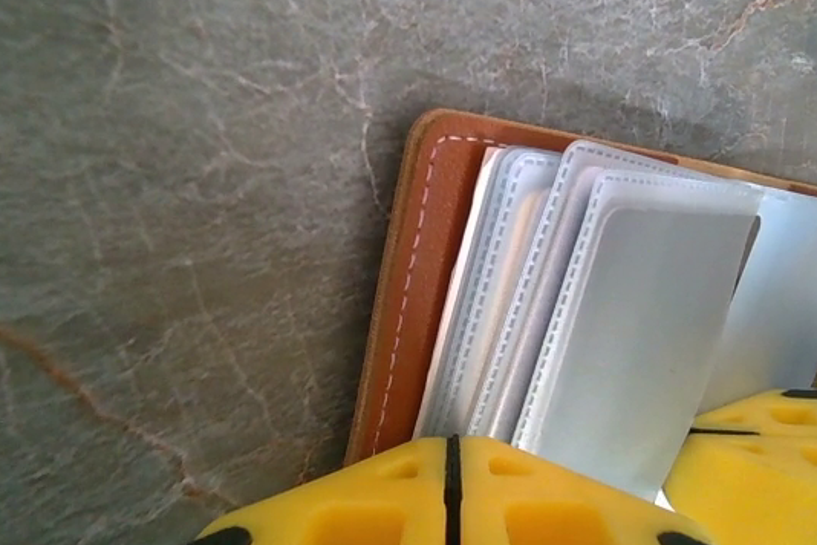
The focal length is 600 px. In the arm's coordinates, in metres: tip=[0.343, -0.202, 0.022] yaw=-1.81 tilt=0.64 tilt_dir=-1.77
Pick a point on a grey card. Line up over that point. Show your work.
Grey card: at (650, 334)
Spot straight below the gripper: (415, 427)
Offset right in the image ≈ 0.043 m
Offset up in the image ≈ 0.008 m
Image right, in the arm's axes = (cos(yaw), sin(yaw)) = (cos(-1.81), sin(-1.81)) = (-0.237, -0.972)
Image up, in the arm's axes = (-sin(yaw), cos(yaw)) = (0.972, -0.237)
Move = offset right * image right + offset up * image up = 0.043 * (-0.237, -0.972) + 0.008 * (0.972, -0.237) = (-0.002, -0.044) m
Target = tip + move = (0.343, -0.202) + (-0.002, -0.044) = (0.341, -0.246) m
Distance to move = sqrt((-0.002)^2 + (-0.044)^2) = 0.044 m
Lined up to begin with (within 0.02 m)? 0.044 >= 0.02, so no
